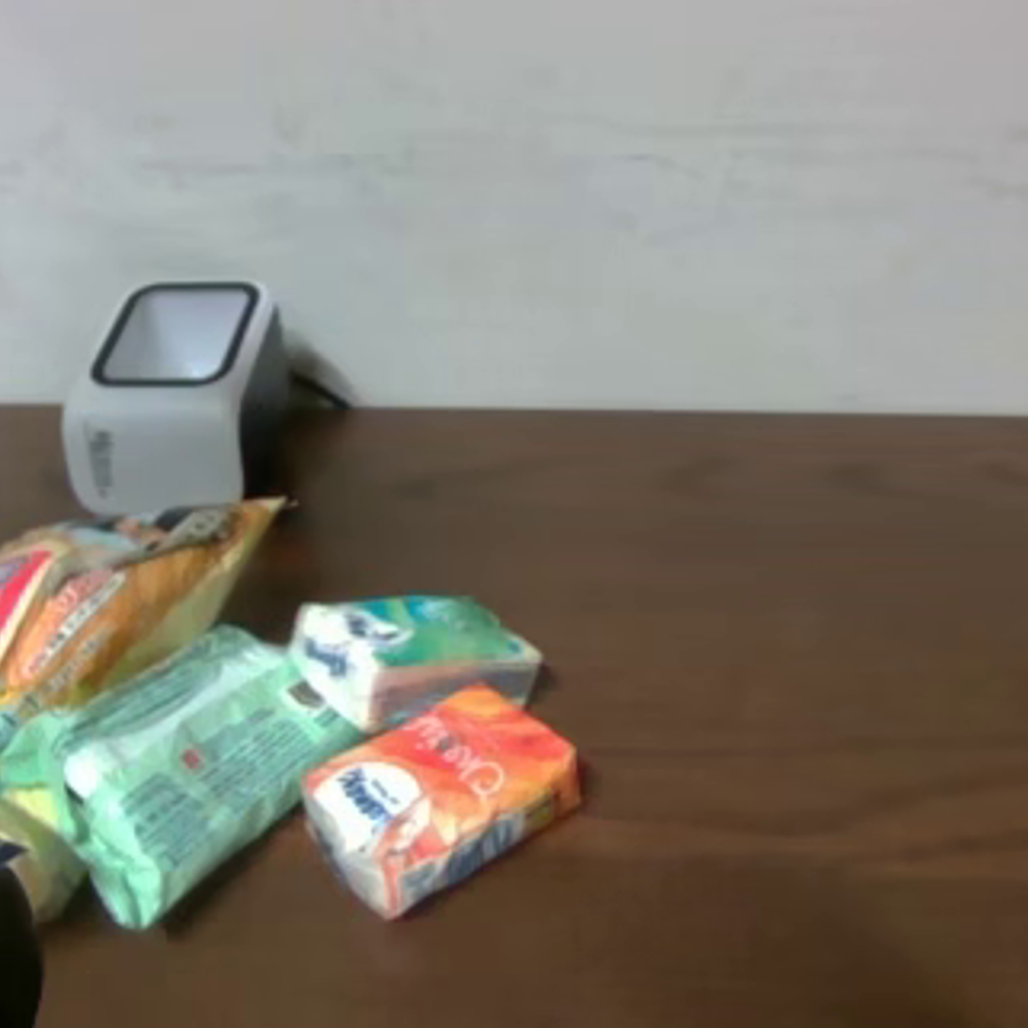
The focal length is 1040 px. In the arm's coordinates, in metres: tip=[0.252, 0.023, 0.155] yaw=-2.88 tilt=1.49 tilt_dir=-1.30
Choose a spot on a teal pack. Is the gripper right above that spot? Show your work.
Teal pack: pixel (171, 766)
Spot straight below the gripper: below the picture
Gap right in the picture ≈ -0.115 m
Gap up in the picture ≈ 0.170 m
Picture right, in the arm's axes = (cos(yaw), sin(yaw)) = (cos(-2.88), sin(-2.88)) = (-0.966, -0.259)
Picture up, in the arm's axes = (-sin(yaw), cos(yaw)) = (0.259, -0.966)
Move = gap right × picture right + gap up × picture up = -0.115 × (-0.966, -0.259) + 0.170 × (0.259, -0.966) = (0.155, -0.134) m
Target = tip + move = (0.252, 0.023) + (0.155, -0.134) = (0.407, -0.111) m
Distance to move = √(0.155² + (-0.134)²) = 0.205 m
Lined up (within 0.02 m)? 0.205 ≥ 0.02, so no
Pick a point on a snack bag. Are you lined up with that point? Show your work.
Snack bag: pixel (427, 802)
Spot straight below the gripper: below the picture
Gap right in the picture ≈ -0.040 m
Gap up in the picture ≈ 0.161 m
Picture right, in the arm's axes = (cos(yaw), sin(yaw)) = (cos(-2.88), sin(-2.88)) = (-0.966, -0.259)
Picture up, in the arm's axes = (-sin(yaw), cos(yaw)) = (0.259, -0.966)
Move = gap right × picture right + gap up × picture up = -0.040 × (-0.966, -0.259) + 0.161 × (0.259, -0.966) = (0.080, -0.145) m
Target = tip + move = (0.252, 0.023) + (0.080, -0.145) = (0.332, -0.122) m
Distance to move = √(0.080² + (-0.145)²) = 0.166 m
Lined up (within 0.02 m)? 0.166 ≥ 0.02, so no
